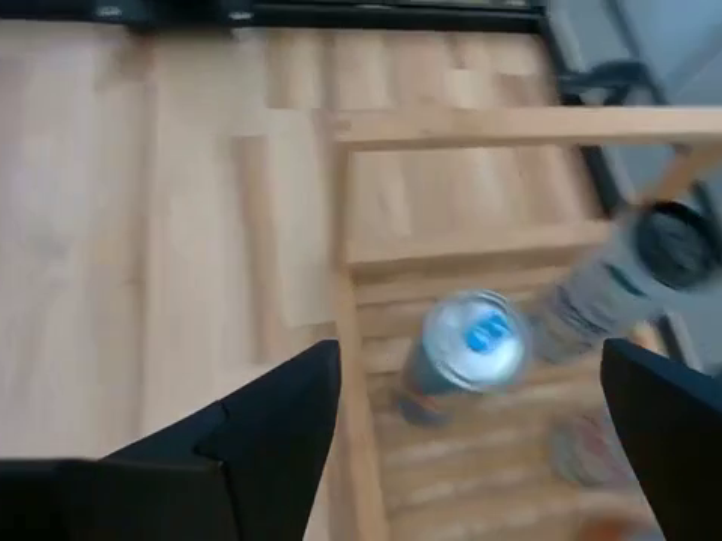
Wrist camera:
Question: Is the Spindrift can at pixel (656, 260) on the left or right of the gripper as seen in the photo?
[A] right [B] left
Answer: [A]

Question: camera to the Spindrift can at pixel (656, 260) distance pls
[A] 2.5 in [B] 10.0 in [C] 5.0 in
Answer: [B]

Question: Is 9 in more than the distance from the fingertips to the blue-bodied can at pixel (467, 359)?
[A] Yes [B] No
Answer: [A]

